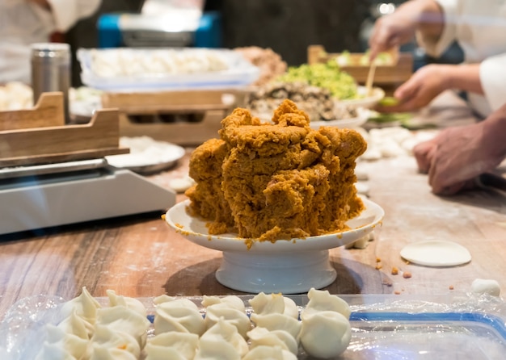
How far off is the raw dumpling at x=124, y=322 from whoever took this picture?
3 ft
How far off is the metal shaker container from whoever took this picture?
5 ft
How far off is the wooden crate at x=174, y=104 from whoever took this picture?
6 ft
How far off is the white plate at x=276, y=254 from whoever took this picture?
4 ft
How far off is the round dough wrapper at x=436, y=253 from whoever took this picture?
4 ft
